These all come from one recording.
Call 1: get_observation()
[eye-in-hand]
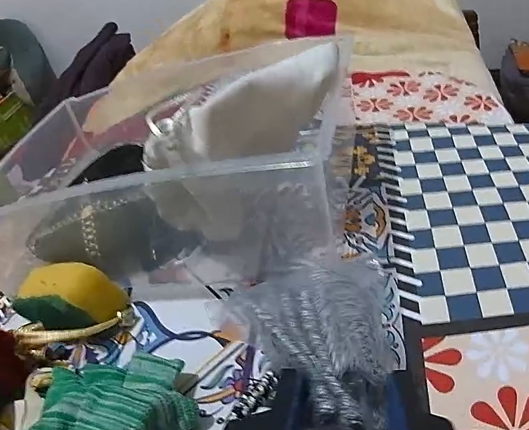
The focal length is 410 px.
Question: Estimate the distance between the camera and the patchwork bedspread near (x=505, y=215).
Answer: About 19.4 centimeters.

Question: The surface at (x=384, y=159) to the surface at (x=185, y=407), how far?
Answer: About 19.2 centimeters.

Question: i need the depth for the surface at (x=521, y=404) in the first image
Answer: About 11.9 centimeters.

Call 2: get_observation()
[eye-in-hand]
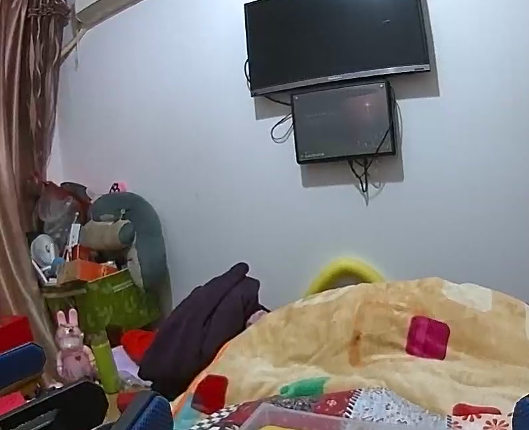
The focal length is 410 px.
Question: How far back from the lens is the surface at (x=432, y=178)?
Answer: About 148.1 centimeters.

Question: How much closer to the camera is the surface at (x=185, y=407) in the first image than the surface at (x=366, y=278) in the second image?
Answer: 145.5 centimeters.

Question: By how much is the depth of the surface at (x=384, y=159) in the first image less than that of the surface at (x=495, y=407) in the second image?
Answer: 28.2 centimeters.

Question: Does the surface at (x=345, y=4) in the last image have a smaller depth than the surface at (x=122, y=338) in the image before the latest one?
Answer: No.

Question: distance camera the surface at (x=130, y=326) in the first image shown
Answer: About 20.7 centimeters.

